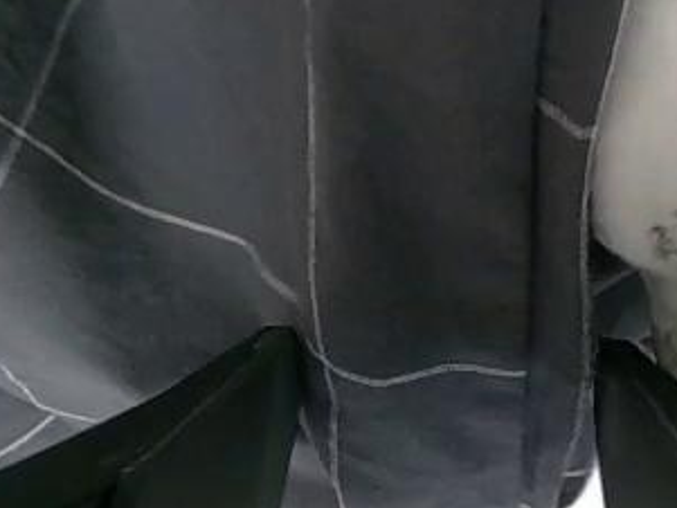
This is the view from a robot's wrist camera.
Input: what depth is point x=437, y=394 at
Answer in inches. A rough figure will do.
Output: 6 in
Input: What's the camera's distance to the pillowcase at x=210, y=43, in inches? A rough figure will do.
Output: 6 in
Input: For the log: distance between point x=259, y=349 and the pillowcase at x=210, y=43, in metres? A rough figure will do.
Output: 0.05 m
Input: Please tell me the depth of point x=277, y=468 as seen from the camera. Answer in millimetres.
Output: 141 mm
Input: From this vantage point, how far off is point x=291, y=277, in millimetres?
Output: 151 mm
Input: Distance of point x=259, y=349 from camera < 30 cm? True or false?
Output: true
